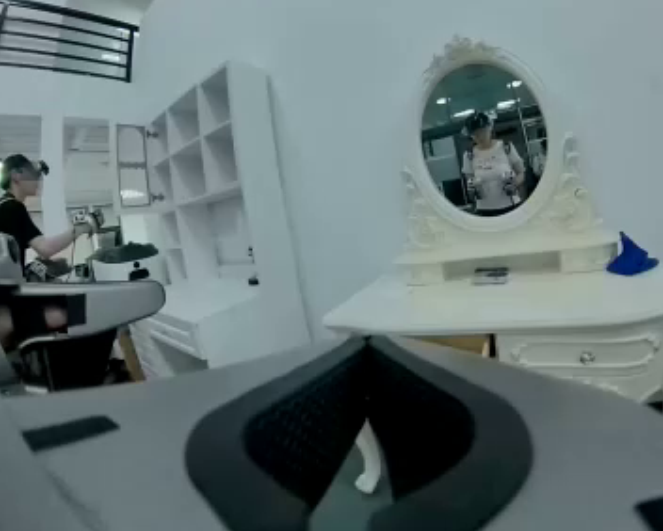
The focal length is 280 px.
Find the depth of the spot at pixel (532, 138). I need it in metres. 0.75 m
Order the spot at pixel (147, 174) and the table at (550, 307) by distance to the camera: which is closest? The table at (550, 307)
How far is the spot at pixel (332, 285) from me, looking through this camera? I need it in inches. 56 in
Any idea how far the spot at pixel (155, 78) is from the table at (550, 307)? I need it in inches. 129 in
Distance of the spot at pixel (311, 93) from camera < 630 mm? No
